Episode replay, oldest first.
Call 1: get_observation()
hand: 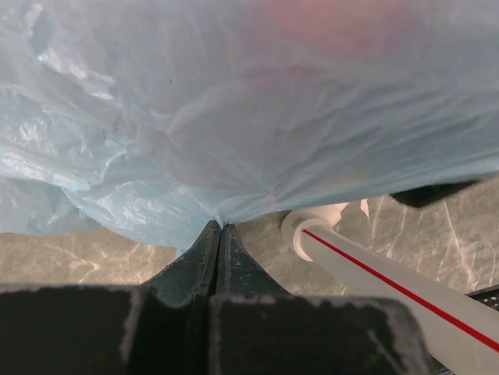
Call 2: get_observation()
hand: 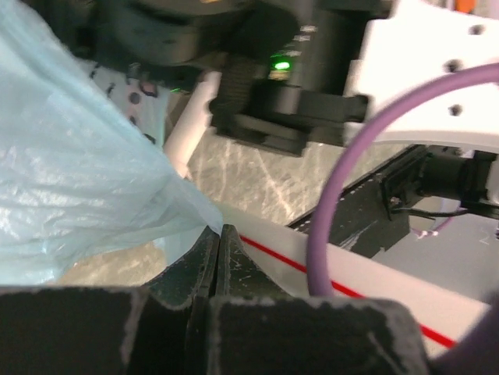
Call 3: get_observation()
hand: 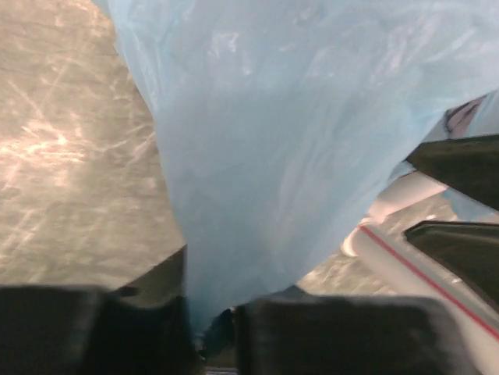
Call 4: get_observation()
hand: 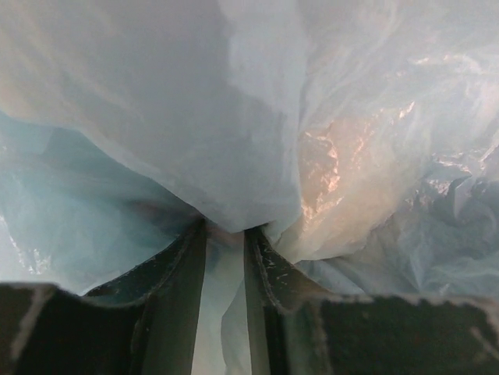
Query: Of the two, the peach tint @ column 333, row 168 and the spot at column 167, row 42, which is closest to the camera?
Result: the spot at column 167, row 42
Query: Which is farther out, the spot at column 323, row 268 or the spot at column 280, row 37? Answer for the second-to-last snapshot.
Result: the spot at column 323, row 268
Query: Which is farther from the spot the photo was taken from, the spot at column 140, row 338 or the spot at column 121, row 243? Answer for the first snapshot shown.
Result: the spot at column 121, row 243
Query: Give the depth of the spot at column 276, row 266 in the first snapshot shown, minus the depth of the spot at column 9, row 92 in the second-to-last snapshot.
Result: 0.109 meters
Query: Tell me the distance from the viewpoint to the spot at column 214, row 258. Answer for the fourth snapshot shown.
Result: 0.164 meters
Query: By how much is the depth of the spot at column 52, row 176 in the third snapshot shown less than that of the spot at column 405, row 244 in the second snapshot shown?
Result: 0.322 meters
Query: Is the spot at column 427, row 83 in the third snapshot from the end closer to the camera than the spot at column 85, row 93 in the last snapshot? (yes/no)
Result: no
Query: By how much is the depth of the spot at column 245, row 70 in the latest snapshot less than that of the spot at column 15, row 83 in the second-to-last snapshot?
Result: 0.080 meters
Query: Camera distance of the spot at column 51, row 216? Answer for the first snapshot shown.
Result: 0.262 meters
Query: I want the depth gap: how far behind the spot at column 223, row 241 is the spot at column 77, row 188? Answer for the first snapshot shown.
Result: 0.130 meters
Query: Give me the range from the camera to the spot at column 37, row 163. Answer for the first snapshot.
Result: 0.250 meters
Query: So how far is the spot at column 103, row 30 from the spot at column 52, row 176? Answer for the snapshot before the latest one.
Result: 0.100 meters
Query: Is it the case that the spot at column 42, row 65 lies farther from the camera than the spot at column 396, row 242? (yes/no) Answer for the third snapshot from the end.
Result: no
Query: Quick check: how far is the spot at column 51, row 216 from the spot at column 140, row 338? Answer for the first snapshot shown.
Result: 0.270 meters
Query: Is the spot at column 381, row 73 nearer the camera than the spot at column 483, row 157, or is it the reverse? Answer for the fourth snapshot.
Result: the spot at column 381, row 73
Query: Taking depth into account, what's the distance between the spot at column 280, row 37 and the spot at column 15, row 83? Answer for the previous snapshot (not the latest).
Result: 0.157 meters
